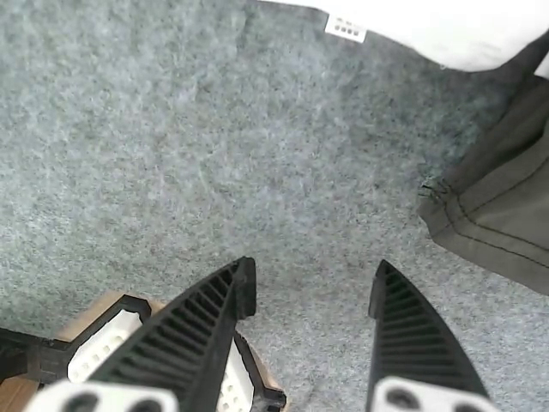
> Check: the point at (x=74, y=164) nearer than 40cm to camera?
Yes
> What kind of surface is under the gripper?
It's a mottled grey, felt-like surface.
> Between the folded dark olive shirt @ (x=497, y=206) and the point at (x=119, y=193), which is nearer the lens?
The folded dark olive shirt @ (x=497, y=206)
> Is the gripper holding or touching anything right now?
No, the jaws are open with nothing between them.
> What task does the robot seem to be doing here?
Probably handling or folding clothes
